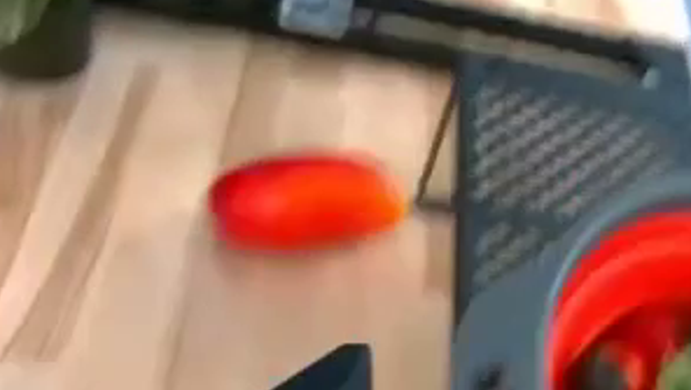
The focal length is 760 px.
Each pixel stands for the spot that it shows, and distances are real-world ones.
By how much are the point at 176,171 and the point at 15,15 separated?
0.131 metres

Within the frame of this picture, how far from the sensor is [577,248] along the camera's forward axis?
25.5cm

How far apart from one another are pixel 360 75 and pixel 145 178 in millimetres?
180

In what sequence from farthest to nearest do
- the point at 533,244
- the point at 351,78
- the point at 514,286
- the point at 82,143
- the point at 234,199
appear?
the point at 351,78 > the point at 82,143 > the point at 234,199 > the point at 533,244 > the point at 514,286

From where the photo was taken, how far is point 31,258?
47.3 centimetres

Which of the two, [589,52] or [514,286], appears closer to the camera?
[514,286]

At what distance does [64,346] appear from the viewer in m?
0.442

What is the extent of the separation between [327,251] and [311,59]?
0.568 ft

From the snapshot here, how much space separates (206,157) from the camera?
1.745 feet

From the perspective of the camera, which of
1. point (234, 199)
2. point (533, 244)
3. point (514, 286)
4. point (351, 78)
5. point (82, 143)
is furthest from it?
point (351, 78)

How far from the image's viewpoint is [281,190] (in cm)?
46.2

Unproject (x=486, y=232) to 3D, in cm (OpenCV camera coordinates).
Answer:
(6.8, 1.8, 35.7)

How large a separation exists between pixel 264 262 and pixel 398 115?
0.162m

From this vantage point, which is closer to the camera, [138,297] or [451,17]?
[138,297]

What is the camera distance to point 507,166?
0.382 m

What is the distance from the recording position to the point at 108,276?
471 millimetres

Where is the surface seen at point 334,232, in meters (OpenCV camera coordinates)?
(-0.004, 0.023, 0.476)

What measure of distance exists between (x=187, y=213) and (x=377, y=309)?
133mm

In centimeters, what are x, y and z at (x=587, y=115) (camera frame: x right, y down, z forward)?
(13.4, -4.5, 41.1)

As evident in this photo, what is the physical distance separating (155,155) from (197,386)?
16.6 cm

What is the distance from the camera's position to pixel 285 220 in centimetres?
46.2

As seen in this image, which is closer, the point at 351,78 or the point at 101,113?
the point at 101,113

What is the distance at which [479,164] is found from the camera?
1.250 ft
